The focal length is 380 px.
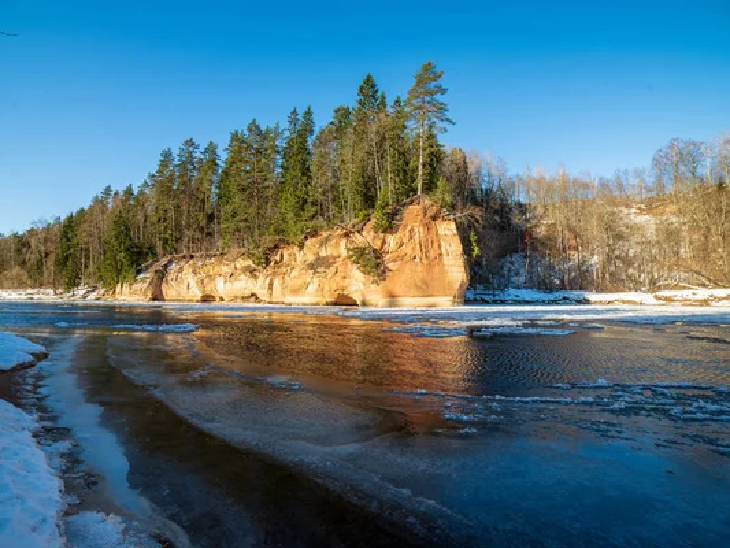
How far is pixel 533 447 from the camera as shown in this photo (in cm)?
540

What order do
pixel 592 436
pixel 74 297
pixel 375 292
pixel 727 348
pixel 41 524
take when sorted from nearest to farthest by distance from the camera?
pixel 41 524, pixel 592 436, pixel 727 348, pixel 375 292, pixel 74 297

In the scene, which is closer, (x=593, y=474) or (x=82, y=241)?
(x=593, y=474)

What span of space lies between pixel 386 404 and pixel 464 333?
11523 millimetres

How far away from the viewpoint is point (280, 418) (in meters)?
6.65

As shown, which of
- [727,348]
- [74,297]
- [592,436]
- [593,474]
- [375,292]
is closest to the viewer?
[593,474]

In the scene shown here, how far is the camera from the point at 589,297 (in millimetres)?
46499

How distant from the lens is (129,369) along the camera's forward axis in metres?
10.8

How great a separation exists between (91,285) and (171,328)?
63231 mm

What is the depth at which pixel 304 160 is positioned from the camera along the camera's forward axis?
53164 millimetres

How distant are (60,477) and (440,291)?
35332 mm

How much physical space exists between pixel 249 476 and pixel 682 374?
34.7 feet

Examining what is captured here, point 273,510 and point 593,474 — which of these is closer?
point 273,510

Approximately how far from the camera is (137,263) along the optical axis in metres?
60.6

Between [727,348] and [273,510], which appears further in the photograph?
[727,348]

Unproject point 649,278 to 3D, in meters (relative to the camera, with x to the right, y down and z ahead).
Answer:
(41.23, 0.66, 56.76)

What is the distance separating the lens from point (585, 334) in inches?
678

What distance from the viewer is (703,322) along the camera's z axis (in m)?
22.7

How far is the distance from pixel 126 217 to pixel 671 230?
85289 millimetres

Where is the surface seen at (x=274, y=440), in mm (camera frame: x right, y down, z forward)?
(-1365, 2495, 5651)

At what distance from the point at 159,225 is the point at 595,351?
6446 centimetres

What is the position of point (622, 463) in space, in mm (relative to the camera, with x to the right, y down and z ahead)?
(3204, 2365, 4870)

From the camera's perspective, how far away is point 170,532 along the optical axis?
338 centimetres
